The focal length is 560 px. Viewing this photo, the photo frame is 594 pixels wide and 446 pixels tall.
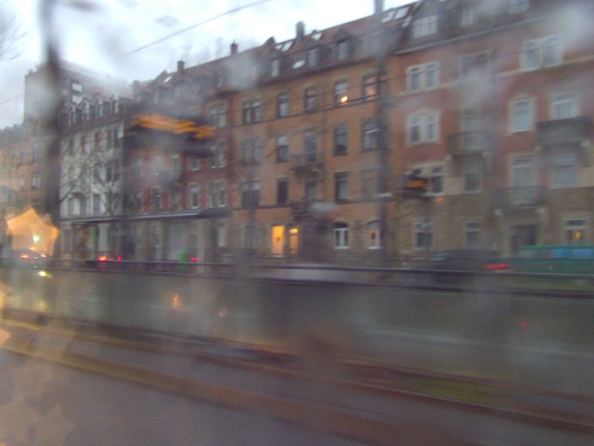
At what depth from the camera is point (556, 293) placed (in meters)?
15.9

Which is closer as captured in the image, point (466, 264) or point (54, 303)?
point (54, 303)

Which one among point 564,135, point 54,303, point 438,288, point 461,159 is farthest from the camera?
point 461,159

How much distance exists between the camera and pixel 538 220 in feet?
116

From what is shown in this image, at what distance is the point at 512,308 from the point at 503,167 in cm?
2490

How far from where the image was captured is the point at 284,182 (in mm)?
46143

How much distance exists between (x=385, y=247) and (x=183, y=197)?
20.9m

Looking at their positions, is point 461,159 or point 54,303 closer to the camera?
point 54,303

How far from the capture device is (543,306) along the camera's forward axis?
1312 cm

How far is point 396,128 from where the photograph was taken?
40423 mm

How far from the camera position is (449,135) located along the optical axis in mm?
38205

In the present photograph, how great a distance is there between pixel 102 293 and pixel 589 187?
1283 inches

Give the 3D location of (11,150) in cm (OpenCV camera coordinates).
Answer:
(-3848, -951, 7183)

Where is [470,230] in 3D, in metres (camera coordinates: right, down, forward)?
(10.84, 0.46, 37.45)

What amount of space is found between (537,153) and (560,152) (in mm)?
1174

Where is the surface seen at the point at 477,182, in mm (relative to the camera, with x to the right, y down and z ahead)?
(11251, -2495, 37265)

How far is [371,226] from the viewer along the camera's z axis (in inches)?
1635

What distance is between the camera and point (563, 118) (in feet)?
111

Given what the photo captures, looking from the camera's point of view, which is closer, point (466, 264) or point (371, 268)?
point (466, 264)

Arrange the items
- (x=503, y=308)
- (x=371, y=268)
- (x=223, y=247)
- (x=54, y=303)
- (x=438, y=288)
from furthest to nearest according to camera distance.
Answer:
(x=223, y=247), (x=371, y=268), (x=438, y=288), (x=503, y=308), (x=54, y=303)

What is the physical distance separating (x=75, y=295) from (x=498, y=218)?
32.5 m

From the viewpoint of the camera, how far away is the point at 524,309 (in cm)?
1308

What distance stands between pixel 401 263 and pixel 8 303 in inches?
488
